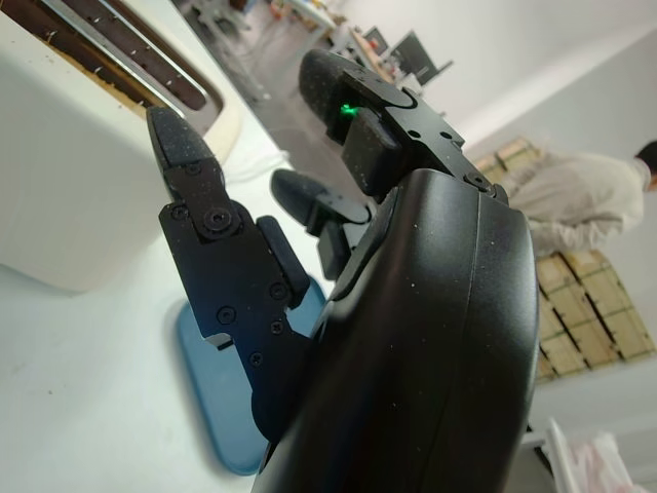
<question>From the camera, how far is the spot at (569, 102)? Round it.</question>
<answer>About 272 cm.</answer>
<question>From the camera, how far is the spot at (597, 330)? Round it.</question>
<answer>About 301 cm.</answer>
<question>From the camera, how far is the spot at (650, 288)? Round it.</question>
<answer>About 284 cm.</answer>
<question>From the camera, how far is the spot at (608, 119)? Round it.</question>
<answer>About 267 cm.</answer>
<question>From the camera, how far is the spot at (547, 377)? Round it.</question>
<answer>About 323 cm.</answer>
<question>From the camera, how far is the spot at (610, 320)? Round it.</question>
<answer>About 297 cm.</answer>
